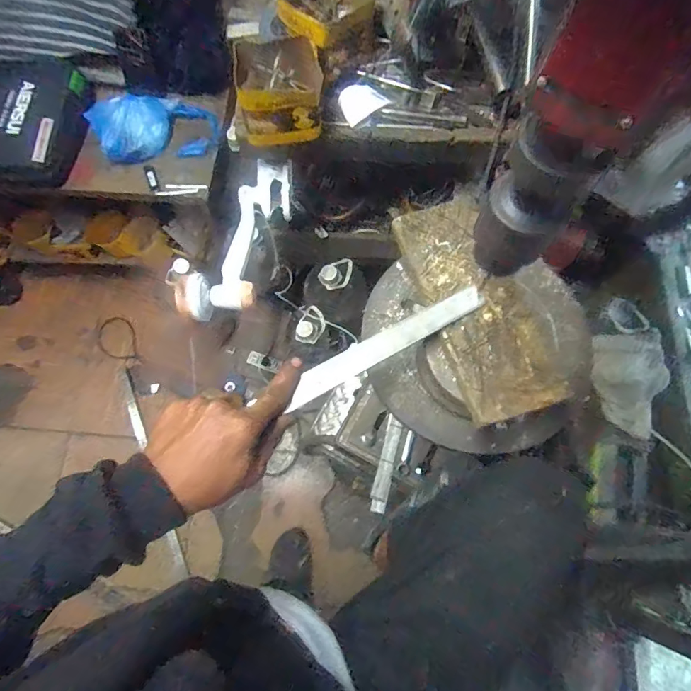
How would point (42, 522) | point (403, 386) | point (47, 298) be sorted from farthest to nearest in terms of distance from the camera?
point (47, 298) → point (403, 386) → point (42, 522)

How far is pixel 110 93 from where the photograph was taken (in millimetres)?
1123

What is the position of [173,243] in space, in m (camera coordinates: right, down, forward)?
(-0.476, -0.283, 1.235)

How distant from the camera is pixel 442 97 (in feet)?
2.401

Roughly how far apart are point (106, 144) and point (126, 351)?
0.629 meters

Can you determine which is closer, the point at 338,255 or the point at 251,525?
the point at 338,255

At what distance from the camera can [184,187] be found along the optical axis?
102.5 cm

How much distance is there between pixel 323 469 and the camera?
51.55 inches

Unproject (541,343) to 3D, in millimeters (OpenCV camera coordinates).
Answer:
(185, -1, 419)

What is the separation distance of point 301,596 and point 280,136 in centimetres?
109.5

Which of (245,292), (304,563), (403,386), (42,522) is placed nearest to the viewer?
(42,522)

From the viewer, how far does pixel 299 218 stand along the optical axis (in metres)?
1.115

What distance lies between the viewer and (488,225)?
31.0 centimetres

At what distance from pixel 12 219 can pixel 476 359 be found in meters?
1.358

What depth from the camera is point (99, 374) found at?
1.379m

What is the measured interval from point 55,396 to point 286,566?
86.3 centimetres

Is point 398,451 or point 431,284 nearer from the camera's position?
point 431,284

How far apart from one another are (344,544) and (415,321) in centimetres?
103.9

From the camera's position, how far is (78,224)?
1242 mm

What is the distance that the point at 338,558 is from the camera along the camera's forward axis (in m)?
1.253

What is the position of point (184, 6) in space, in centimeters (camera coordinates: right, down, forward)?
(-41.3, -87.0, 115.3)

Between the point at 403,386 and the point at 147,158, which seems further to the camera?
the point at 147,158

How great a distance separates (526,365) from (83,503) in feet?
1.249
